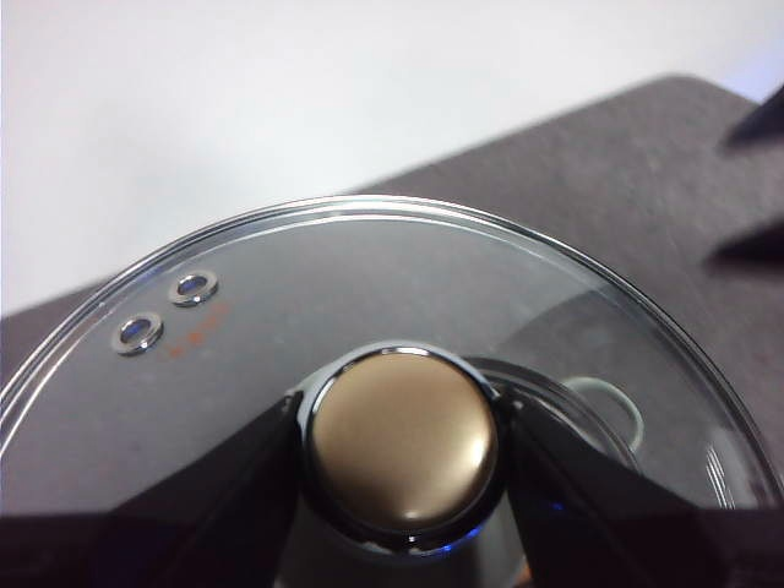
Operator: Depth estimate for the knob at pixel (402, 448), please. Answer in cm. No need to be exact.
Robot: around 11 cm
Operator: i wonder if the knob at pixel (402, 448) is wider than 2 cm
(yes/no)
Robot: yes
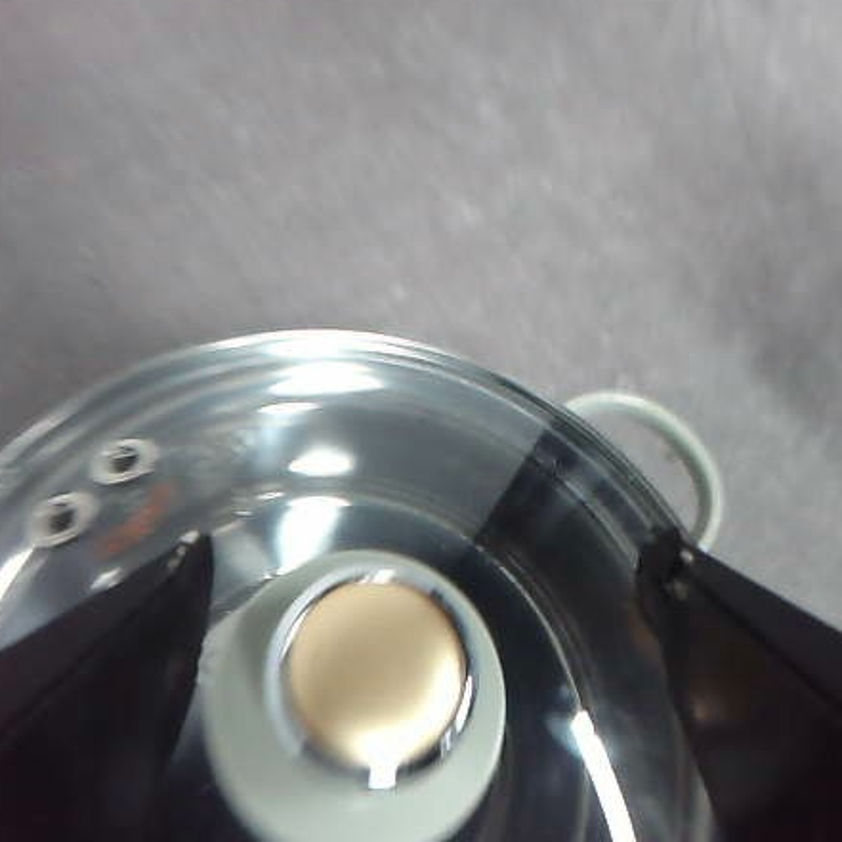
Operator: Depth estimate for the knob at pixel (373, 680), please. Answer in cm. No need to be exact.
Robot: around 19 cm
